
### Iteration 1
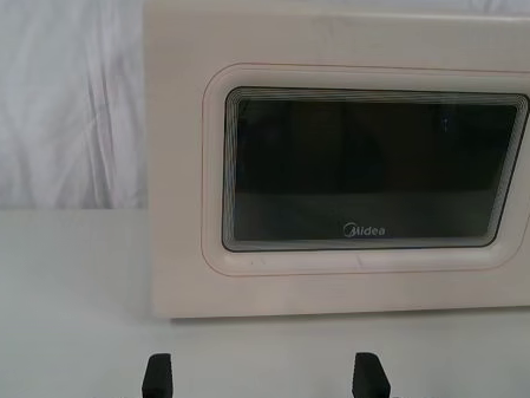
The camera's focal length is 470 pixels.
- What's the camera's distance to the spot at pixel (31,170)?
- 25.5 inches
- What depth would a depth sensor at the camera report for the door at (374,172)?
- 14.1 inches

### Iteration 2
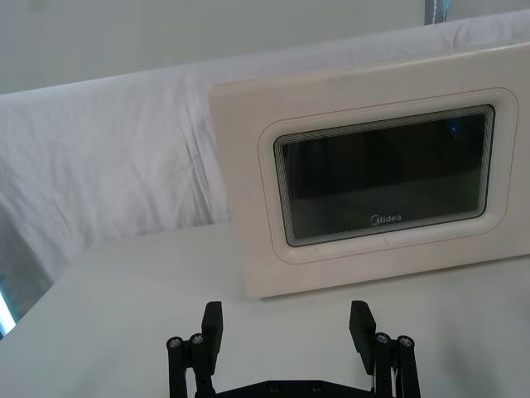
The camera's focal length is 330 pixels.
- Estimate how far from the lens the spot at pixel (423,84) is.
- 12.1 inches
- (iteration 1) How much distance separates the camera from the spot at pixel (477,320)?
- 16.4 inches
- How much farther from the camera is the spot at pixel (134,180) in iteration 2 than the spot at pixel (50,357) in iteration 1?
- 12.9 inches
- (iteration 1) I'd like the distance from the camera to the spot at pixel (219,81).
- 12.0 inches
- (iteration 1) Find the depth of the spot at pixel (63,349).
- 14.2 inches
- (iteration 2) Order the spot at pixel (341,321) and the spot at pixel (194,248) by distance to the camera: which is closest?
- the spot at pixel (341,321)
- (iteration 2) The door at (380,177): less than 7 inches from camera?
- no
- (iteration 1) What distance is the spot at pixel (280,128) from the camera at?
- 13.0 inches
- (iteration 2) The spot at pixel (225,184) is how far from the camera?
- 12.9 inches
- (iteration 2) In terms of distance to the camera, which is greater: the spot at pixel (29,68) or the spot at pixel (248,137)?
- the spot at pixel (29,68)
